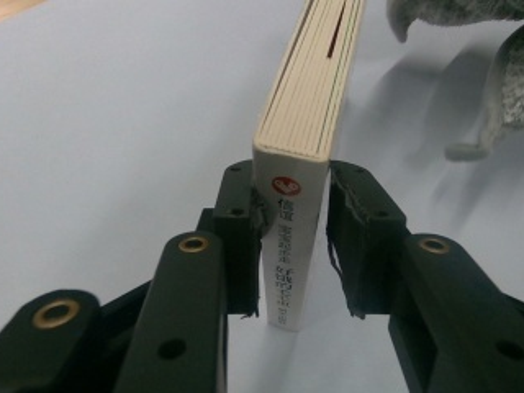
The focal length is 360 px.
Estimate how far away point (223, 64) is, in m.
0.289
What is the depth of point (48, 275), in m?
0.187
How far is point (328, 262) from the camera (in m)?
0.196
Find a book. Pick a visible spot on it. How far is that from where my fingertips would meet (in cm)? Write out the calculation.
Where the fingertips would meet: at (303, 203), depth ≈ 11.2 cm
Book: at (310, 99), depth ≈ 8.7 cm
Forward = object depth - fingertip depth = 8.7 - 11.2 = -2.5 cm
Right of the fingertips ≈ -0.1 cm
Down from the fingertips ≈ -2.6 cm
Straight-line distance = sqrt(forward^2 + right^2 + down^2) = sqrt((-2.5)^2 + (-0.1)^2 + (-2.6)^2) = 3.6 cm
